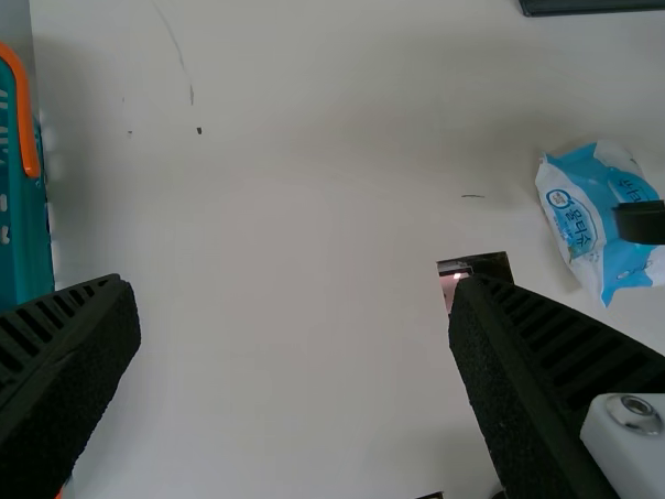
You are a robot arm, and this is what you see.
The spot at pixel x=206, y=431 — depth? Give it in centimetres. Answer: Roughly 32.6 centimeters.
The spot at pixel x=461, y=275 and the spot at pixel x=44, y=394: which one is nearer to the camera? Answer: The spot at pixel x=44, y=394.
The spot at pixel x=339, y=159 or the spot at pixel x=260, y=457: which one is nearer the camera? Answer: The spot at pixel x=260, y=457.
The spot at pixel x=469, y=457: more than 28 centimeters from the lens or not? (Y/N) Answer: Y.
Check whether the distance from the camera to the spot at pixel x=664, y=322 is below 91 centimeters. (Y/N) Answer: Y.
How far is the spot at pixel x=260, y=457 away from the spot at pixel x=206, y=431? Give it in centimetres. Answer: Roughly 4.6 centimeters.
